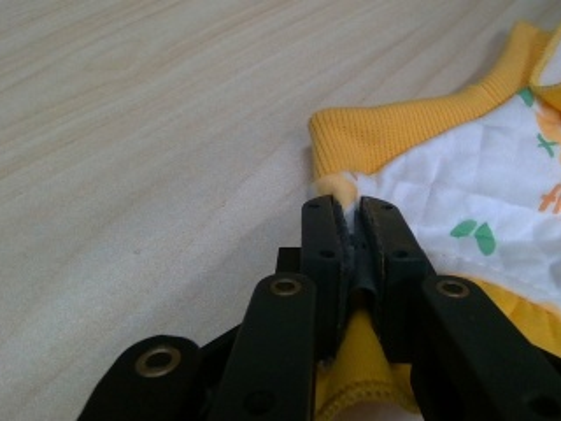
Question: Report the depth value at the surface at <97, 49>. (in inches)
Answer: 5.5 inches

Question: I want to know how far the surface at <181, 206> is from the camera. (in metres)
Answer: 0.118 metres

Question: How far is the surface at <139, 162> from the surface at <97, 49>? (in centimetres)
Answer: 4.9 centimetres

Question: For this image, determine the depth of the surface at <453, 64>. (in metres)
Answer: 0.145 metres

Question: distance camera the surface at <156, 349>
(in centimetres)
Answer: 6.3 centimetres

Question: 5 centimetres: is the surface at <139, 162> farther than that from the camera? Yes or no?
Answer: Yes

